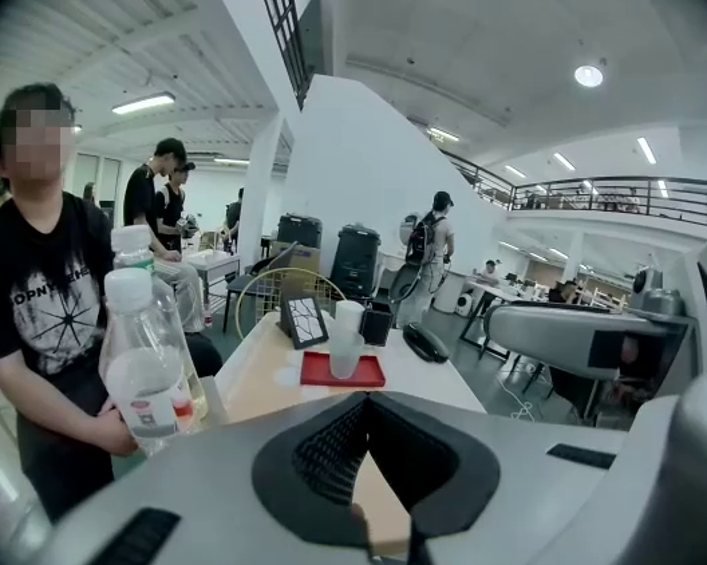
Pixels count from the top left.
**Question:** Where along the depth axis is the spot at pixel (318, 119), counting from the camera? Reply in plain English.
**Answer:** The camera is separated from the spot at pixel (318, 119) by 270.8 centimetres.

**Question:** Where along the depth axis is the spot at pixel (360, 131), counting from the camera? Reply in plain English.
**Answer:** The camera is separated from the spot at pixel (360, 131) by 282.5 centimetres.

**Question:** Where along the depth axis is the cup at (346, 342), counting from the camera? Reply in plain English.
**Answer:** The camera is separated from the cup at (346, 342) by 44.3 centimetres.

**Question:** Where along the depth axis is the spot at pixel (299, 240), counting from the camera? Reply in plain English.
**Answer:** The camera is separated from the spot at pixel (299, 240) by 256.2 centimetres.

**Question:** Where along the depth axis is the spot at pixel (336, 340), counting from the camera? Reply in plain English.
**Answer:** The camera is separated from the spot at pixel (336, 340) by 44.5 centimetres.

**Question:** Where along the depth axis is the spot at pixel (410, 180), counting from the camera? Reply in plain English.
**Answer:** The camera is separated from the spot at pixel (410, 180) by 312.9 centimetres.

